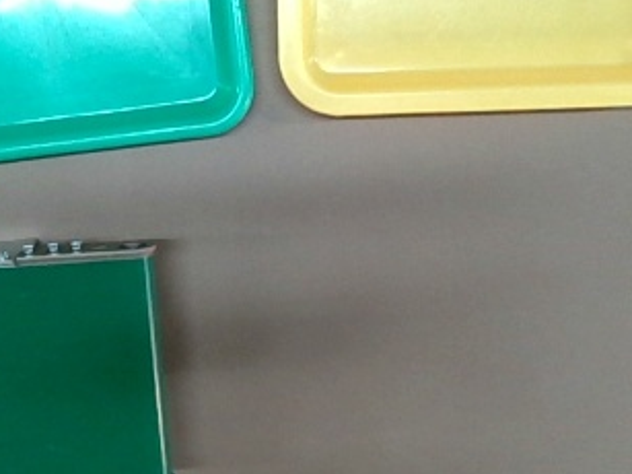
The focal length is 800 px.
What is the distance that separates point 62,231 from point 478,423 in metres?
0.320

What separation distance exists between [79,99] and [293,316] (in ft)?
0.665

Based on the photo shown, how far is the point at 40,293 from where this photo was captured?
0.455 m

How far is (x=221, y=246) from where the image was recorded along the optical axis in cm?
53.3

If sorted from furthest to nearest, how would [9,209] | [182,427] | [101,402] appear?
[182,427] → [9,209] → [101,402]

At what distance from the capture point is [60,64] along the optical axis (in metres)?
0.496

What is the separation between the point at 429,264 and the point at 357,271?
0.159 ft

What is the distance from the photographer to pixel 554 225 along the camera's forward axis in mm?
554

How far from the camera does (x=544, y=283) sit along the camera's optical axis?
56.2 centimetres

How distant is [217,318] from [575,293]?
0.800ft

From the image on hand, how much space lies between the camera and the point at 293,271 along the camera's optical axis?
54.1 centimetres

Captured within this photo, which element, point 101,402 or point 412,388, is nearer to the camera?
point 101,402

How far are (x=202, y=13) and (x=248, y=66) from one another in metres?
0.048

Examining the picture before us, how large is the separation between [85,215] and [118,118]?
2.74 inches

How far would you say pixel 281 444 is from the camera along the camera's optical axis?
567mm

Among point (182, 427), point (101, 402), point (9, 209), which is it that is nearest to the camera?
point (101, 402)

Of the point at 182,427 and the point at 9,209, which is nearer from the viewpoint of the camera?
the point at 9,209

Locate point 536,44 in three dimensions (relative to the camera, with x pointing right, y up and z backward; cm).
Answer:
(13.7, 12.1, -52.8)

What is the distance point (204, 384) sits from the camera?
21.69 inches

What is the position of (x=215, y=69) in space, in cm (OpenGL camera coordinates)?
(-6.5, 10.7, -50.8)

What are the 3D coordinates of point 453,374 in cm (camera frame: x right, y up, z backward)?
(9.4, -9.6, -56.9)

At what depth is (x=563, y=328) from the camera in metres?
0.571

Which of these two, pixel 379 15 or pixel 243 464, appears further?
pixel 243 464
